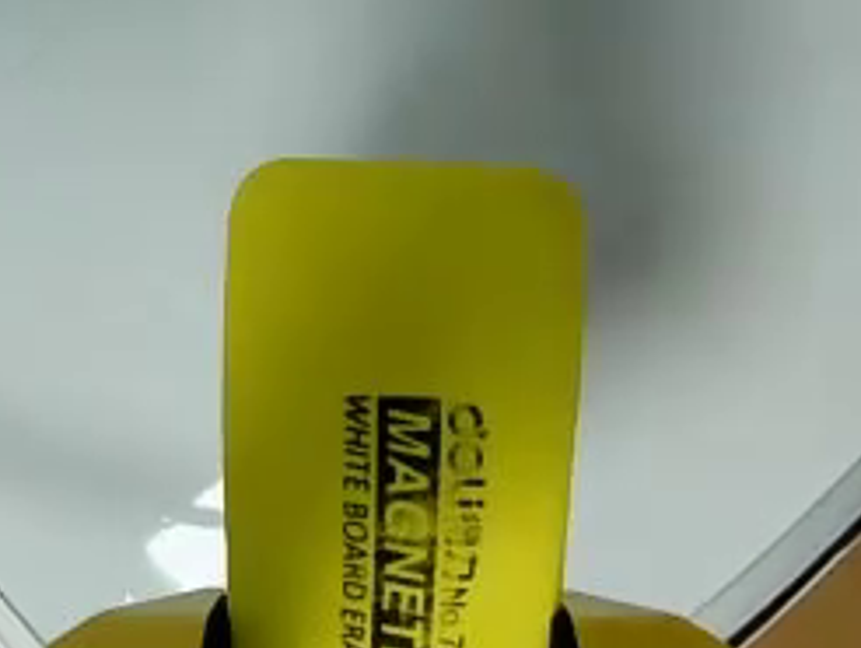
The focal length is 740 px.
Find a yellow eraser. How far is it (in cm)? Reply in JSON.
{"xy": [397, 292], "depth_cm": 9.1}
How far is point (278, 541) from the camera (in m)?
0.088
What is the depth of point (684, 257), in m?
0.198
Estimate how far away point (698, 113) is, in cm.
19.7
